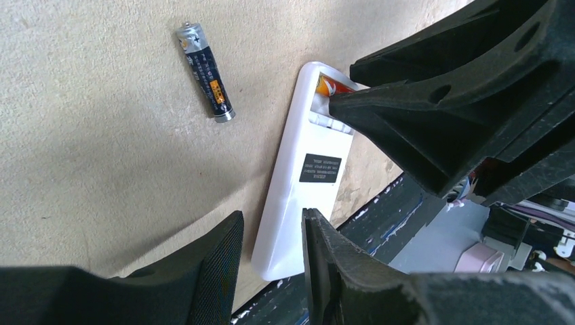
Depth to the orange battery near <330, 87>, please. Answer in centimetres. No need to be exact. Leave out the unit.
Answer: 17
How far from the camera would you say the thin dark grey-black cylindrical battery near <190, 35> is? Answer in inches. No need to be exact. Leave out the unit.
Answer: 4
